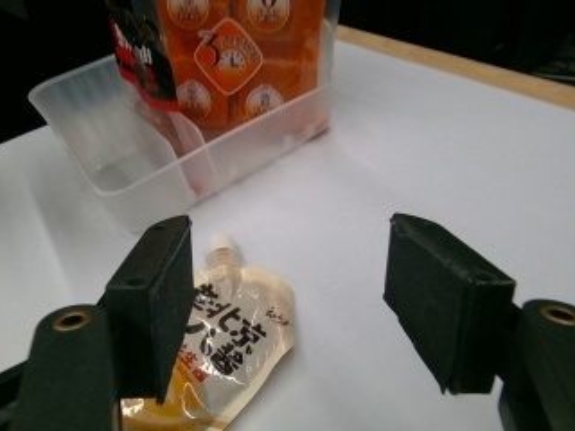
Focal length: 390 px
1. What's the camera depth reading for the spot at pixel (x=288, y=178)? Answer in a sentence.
The estimated depth of the spot at pixel (x=288, y=178) from the camera is 32.8 centimetres.
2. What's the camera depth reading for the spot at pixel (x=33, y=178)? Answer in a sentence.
The estimated depth of the spot at pixel (x=33, y=178) from the camera is 37.5 centimetres.
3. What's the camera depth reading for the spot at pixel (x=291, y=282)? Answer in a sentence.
The estimated depth of the spot at pixel (x=291, y=282) from the camera is 25.1 centimetres.
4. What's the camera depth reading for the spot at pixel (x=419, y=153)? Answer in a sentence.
The estimated depth of the spot at pixel (x=419, y=153) from the camera is 33.2 centimetres.
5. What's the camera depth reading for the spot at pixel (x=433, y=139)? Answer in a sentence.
The estimated depth of the spot at pixel (x=433, y=139) from the camera is 34.3 centimetres.
